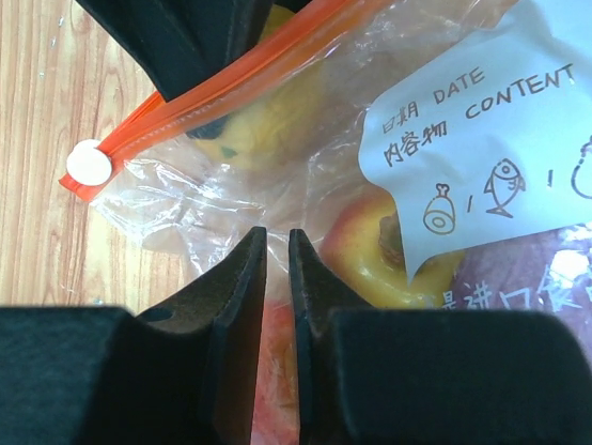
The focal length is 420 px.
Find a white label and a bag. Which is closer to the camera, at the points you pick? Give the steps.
White label: at (508, 139), depth ≈ 9.1 cm
Bag: at (408, 41), depth ≈ 12.0 cm
Depths: 9.1 < 12.0
Closer to the camera: white label
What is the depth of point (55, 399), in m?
0.029
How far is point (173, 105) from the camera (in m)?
0.129
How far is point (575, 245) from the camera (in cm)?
8.6
